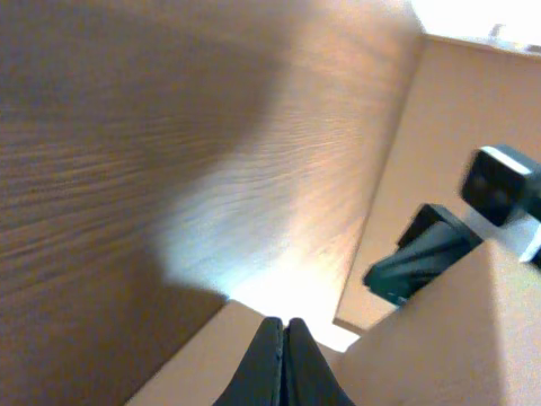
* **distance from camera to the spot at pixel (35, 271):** 13.7 cm.
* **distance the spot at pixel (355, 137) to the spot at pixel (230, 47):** 33.9 cm.
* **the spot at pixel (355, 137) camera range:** 49.9 cm.
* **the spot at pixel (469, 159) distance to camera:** 85.6 cm.
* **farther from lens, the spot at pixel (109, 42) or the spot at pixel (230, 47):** The spot at pixel (230, 47).
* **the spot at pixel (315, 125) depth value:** 34.1 cm.
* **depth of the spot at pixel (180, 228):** 20.8 cm.
